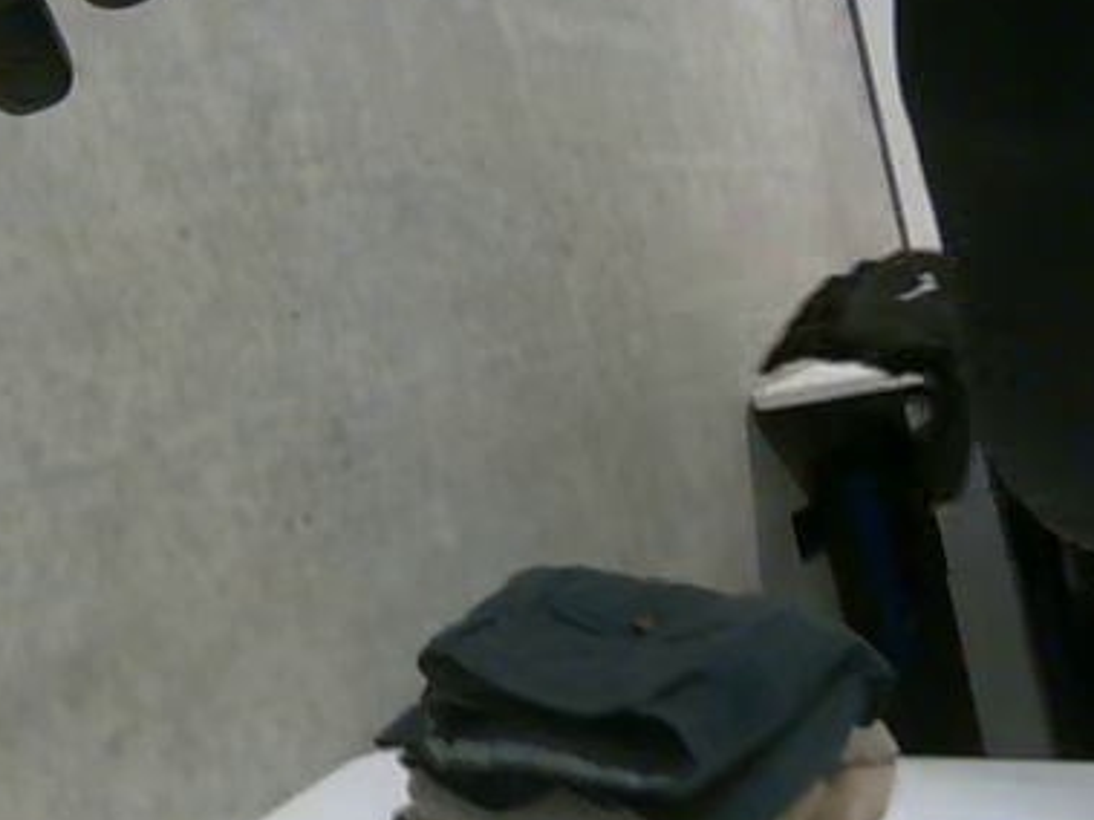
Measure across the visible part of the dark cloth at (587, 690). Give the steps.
Actual size ≈ 21.9 cm
Edge pixels: (432, 643), (835, 766)
Size in pixels = √((835 - 432)² + (766 - 643)²) = 421 px
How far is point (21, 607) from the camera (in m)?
0.757
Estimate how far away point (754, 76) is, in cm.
206.5
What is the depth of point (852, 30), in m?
2.640
